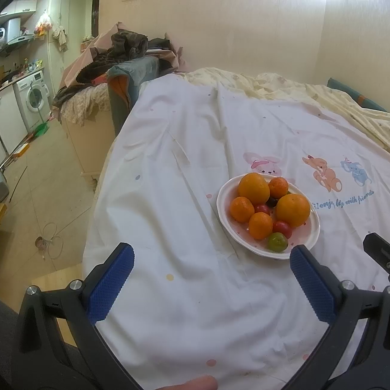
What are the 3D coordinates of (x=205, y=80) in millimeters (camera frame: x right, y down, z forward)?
(38, -534, 746)

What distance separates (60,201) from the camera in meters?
0.94

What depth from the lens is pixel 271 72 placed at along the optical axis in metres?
1.31

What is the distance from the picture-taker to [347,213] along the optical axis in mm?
309

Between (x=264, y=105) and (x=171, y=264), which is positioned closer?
(x=171, y=264)

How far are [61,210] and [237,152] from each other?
1.04 metres

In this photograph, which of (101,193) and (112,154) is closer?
(101,193)

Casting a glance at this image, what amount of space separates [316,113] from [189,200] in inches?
31.70

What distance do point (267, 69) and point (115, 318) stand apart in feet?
6.11

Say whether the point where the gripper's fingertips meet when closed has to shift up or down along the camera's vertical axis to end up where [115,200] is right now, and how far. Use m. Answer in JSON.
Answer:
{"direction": "up", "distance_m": 0.024}

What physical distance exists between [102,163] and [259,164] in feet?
2.52

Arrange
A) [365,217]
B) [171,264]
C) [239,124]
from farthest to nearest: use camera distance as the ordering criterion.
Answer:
1. [239,124]
2. [365,217]
3. [171,264]

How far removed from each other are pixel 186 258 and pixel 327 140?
24.63 inches

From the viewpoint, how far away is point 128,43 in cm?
55.9

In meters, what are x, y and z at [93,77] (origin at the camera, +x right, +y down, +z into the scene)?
(-0.435, -0.478, 0.569)

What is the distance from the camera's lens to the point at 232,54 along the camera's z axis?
1210 mm

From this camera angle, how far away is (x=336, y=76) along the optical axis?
1032 millimetres

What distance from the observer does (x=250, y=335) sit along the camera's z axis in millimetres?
170

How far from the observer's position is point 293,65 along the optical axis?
123.3cm

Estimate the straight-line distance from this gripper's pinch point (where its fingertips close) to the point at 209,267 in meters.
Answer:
0.13

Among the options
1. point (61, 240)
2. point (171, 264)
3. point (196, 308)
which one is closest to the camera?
point (196, 308)

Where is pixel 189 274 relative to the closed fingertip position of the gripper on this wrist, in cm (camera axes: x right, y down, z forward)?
(-2.0, 7.2, 9.9)

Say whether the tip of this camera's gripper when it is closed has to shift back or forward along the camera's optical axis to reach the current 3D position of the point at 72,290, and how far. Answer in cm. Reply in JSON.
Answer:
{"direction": "back", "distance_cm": 7.1}

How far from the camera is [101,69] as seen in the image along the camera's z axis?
55.8 centimetres

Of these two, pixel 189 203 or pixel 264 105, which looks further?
pixel 264 105

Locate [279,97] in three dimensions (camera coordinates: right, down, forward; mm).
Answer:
(440, -524, 816)

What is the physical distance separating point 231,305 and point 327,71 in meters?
1.97
